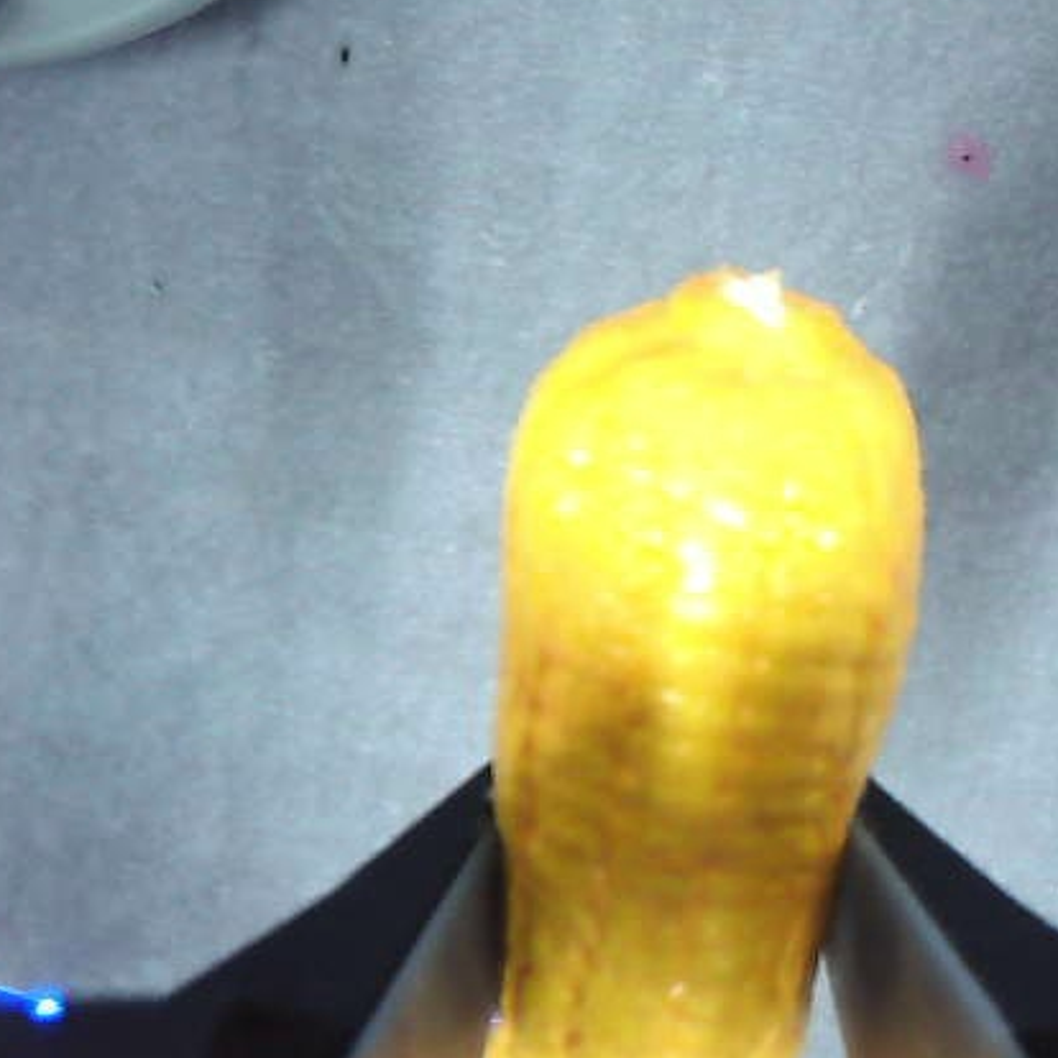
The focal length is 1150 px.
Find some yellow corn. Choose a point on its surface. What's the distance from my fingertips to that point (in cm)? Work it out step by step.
Where the fingertips would meet: pixel (691, 845), depth: about 12.3 cm
Yellow corn: pixel (716, 507), depth: about 9.3 cm
Ahead = object depth - fingertip depth = 9.3 - 12.3 = -3.0 cm
Right of the fingertips: about 0.2 cm
Down from the fingertips: about -3.5 cm
Straight-line distance = sqrt(ahead^2 + right^2 + down^2) = sqrt((-3.0)^2 + 0.2^2 + (-3.5)^2) = 4.6 cm
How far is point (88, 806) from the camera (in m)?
0.304
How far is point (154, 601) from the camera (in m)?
0.302
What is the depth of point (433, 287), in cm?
29.6
